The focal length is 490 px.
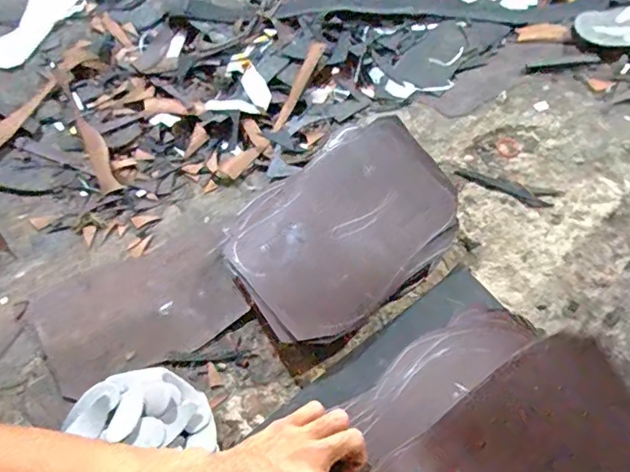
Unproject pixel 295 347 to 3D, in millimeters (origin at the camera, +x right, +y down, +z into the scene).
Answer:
(-23, 128, 566)

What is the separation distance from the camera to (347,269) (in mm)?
557

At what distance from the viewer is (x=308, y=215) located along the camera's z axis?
0.577 meters

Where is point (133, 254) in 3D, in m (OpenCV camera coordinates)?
(-0.239, 0.024, 0.650)

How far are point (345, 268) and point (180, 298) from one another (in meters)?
0.203

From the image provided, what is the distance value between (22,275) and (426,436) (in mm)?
567

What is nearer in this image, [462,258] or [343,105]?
[462,258]

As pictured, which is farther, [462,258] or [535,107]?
[535,107]

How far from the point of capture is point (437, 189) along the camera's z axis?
0.590m

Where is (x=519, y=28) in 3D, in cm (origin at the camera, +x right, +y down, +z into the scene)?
(31.9, -32.4, 77.0)

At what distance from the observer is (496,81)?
2.328 ft

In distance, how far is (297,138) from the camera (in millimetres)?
720

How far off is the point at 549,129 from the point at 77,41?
755mm

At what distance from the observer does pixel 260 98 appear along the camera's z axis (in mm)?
758

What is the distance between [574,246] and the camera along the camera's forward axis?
61.4 centimetres

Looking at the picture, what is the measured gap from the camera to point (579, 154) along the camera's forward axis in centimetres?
66.3

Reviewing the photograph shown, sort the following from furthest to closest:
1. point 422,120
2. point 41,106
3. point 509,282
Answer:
point 41,106, point 422,120, point 509,282

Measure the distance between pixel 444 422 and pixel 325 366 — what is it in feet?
0.558

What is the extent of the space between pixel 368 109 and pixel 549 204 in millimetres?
284

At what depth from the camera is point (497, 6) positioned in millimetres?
799

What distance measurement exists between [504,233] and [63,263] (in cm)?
58.6

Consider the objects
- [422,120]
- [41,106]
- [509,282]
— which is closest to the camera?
[509,282]
